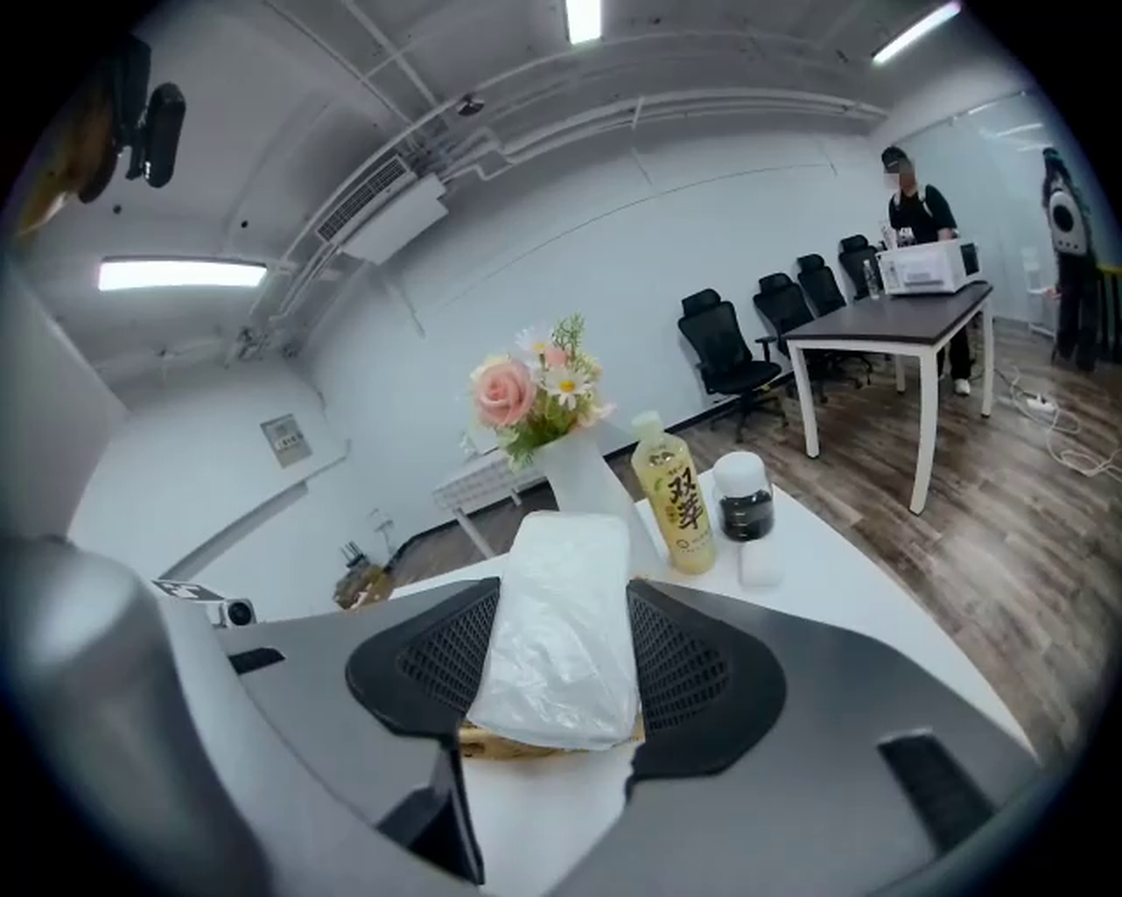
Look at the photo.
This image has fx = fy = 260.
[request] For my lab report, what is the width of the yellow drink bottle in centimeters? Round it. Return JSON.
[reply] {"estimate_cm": 5}
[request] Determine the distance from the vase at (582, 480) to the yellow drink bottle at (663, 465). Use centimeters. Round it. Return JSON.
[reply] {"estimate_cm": 8}
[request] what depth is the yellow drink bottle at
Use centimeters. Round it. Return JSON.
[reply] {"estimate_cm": 25}
